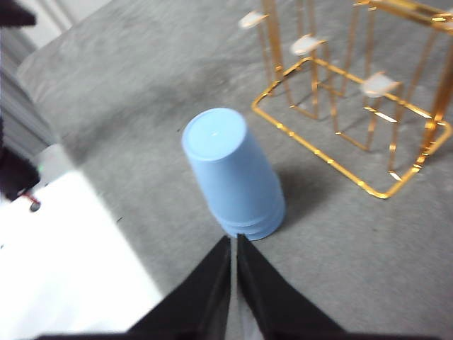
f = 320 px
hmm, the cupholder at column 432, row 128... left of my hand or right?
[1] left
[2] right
[2]
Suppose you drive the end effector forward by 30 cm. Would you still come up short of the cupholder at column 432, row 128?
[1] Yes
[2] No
[2]
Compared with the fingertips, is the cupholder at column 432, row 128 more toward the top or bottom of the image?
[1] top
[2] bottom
[1]
